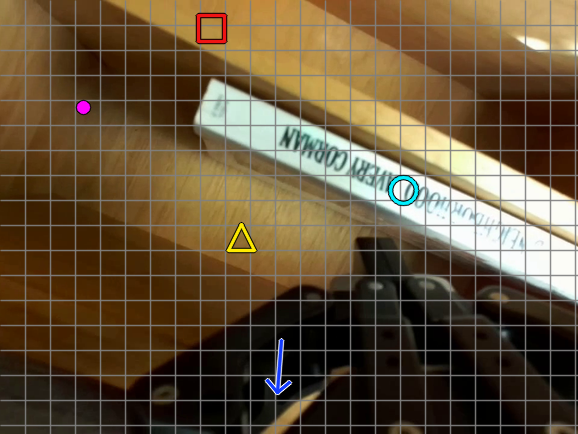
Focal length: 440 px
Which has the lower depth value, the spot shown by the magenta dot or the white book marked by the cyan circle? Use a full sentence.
Between the white book marked by the cyan circle and the spot shown by the magenta dot, the nearer to the camera turns out to be the white book marked by the cyan circle.

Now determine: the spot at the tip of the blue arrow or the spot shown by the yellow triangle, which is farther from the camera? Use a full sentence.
Between the spot at the tip of the blue arrow and the spot shown by the yellow triangle, the greater distance from the camera belongs to the spot shown by the yellow triangle.

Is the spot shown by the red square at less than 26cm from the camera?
yes

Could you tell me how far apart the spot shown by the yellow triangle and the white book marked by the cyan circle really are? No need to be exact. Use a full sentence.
The vector from the spot shown by the yellow triangle to the white book marked by the cyan circle has a length of 14cm.

